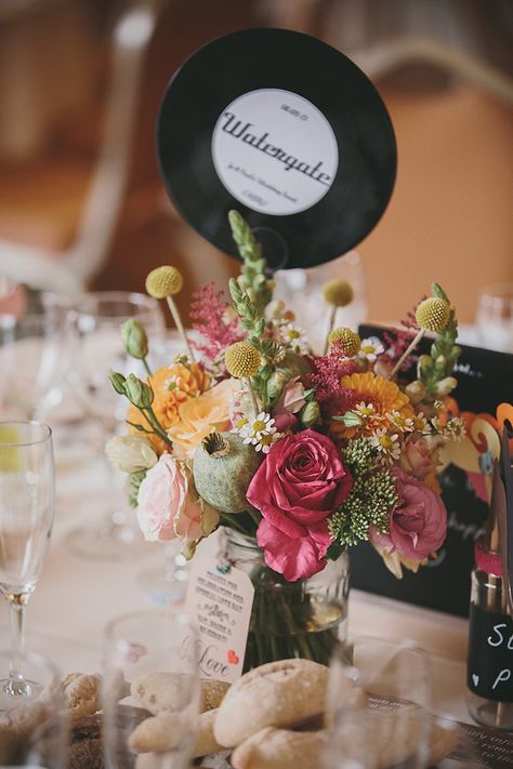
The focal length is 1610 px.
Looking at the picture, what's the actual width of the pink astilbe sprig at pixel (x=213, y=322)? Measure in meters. Around 0.030 meters.
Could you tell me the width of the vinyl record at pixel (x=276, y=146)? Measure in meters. Around 0.178 meters.
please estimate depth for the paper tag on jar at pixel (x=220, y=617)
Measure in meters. Around 1.094 meters.
